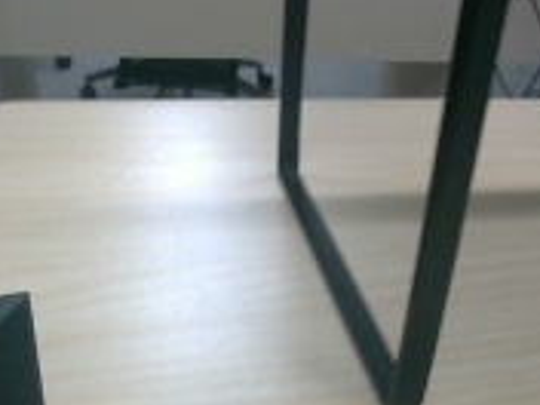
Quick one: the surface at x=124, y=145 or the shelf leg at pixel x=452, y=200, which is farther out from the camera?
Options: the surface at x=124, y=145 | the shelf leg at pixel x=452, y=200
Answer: the surface at x=124, y=145
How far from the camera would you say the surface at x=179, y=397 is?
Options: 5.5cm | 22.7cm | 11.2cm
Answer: 22.7cm
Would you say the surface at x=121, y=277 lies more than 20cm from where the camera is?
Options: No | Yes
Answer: Yes
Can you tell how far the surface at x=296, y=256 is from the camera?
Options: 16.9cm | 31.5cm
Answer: 31.5cm
